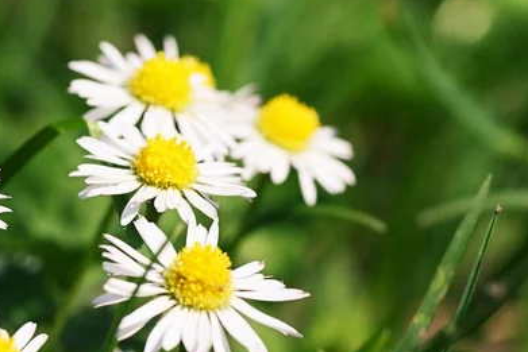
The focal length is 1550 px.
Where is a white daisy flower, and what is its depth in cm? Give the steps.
Pixel: (191, 296)
Edges: (104, 258), (299, 336)
Apparent size = √((299 − 104)² + (336 − 258)²) = 210 px
True size ≈ 2.3 cm
Distance = focal length × true size / apparent size = 1550 × 2.3 / 210 = 17.0 cm
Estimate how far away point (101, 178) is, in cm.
17.7
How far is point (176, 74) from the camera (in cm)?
20.7
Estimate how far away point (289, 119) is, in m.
0.23
